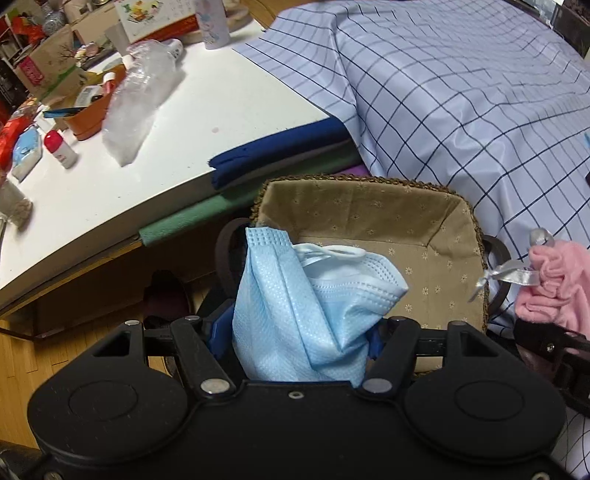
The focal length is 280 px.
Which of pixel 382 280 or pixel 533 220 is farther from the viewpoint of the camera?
pixel 533 220

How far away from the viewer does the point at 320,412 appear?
0.052 metres

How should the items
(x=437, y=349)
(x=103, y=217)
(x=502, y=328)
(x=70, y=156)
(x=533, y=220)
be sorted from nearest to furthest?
(x=437, y=349)
(x=533, y=220)
(x=502, y=328)
(x=103, y=217)
(x=70, y=156)

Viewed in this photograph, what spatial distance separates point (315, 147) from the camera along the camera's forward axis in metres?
0.357

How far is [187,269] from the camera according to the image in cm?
57.0

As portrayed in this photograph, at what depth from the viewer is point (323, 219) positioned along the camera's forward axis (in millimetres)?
322

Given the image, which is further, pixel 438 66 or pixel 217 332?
pixel 438 66

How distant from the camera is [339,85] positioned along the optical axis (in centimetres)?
35.8

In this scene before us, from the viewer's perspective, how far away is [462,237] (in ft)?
0.842

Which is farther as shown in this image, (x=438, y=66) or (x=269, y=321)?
(x=438, y=66)

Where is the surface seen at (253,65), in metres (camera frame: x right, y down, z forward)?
(-0.085, -0.332, 0.438)

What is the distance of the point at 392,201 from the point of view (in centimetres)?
28.2

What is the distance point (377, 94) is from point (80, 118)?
520 millimetres

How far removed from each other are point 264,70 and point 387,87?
0.235 meters

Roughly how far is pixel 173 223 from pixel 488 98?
1.489 ft

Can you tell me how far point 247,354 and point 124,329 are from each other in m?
0.052

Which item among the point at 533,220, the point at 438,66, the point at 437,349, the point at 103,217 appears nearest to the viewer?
the point at 437,349

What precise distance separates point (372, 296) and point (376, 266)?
1.8cm

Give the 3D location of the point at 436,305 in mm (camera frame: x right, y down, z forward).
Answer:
(160, 74, 285)

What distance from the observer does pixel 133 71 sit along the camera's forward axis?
1.176 ft

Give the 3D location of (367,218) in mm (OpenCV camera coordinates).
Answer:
(79, -27, 308)

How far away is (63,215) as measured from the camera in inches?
12.91

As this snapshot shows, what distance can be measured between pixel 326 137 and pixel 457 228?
20.2cm
